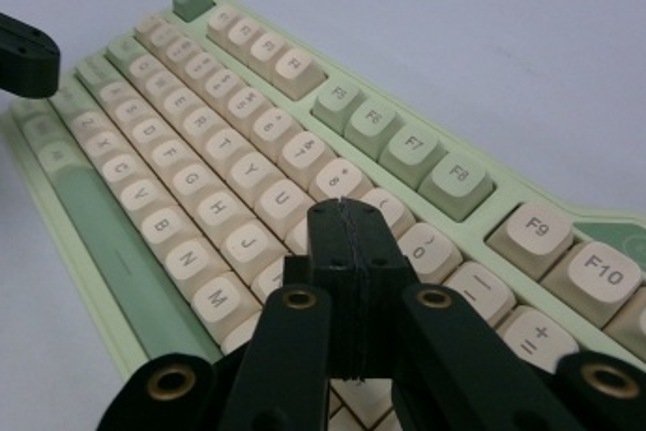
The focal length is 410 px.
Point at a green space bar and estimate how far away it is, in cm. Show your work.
Pixel: (163, 321)
Opposite edges: (109, 286), (152, 256)
Size in the image = √((152 − 109)² + (286 − 256)²) = 52 px
Actual size ≈ 1.7 cm
Distance = focal length × actual size ÷ size in the image = 410 × 1.7 ÷ 52 = 13.4 cm
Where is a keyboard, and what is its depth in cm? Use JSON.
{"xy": [206, 126], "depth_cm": 17.1}
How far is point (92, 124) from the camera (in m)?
0.185
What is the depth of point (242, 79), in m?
0.186
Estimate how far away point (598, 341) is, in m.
0.106
